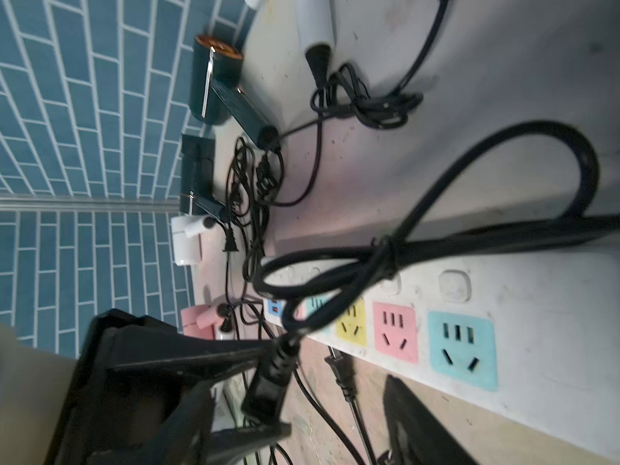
please estimate depth for pixel x=443, y=436
A) 7.9 inches
B) 4.6 inches
C) 2.7 inches
D) 13.5 inches
C)
How far from the camera would you say pixel x=15, y=150 is?
A) 20.5 inches
B) 12.9 inches
A)
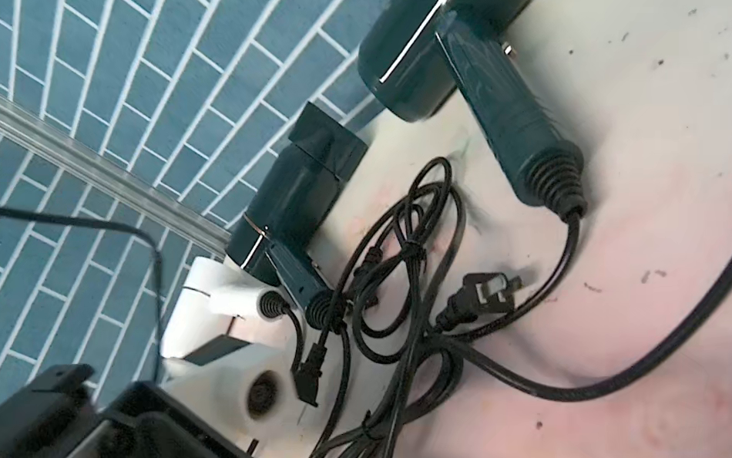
please estimate depth for pixel x=506, y=143
A) 45.7 inches
B) 94.4 inches
C) 10.7 inches
D) 22.1 inches
C)
How far from the camera would you say pixel x=98, y=151 is?
A) 30.2 inches
B) 10.3 inches
C) 17.7 inches
A)
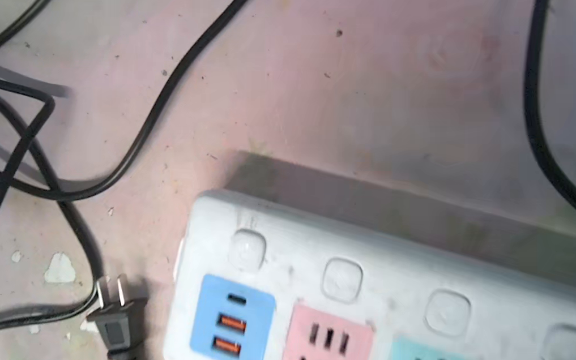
please estimate depth for pixel x=229, y=39
A) 12.3 inches
B) 7.9 inches
B)
How far from the camera would you say pixel x=52, y=210 is?
A) 18.2 inches
B) 8.7 inches
B)
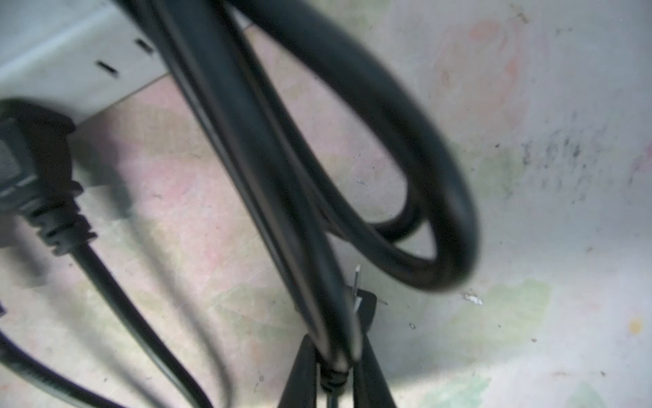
please estimate depth for pixel x=87, y=132
A) 13.9 inches
B) 3.4 inches
C) 1.7 inches
D) 6.8 inches
B)
How far from the camera would you say pixel x=191, y=331 is?
A) 5.7 inches
B) 2.4 inches
C) 1.5 inches
D) 3.7 inches
D)
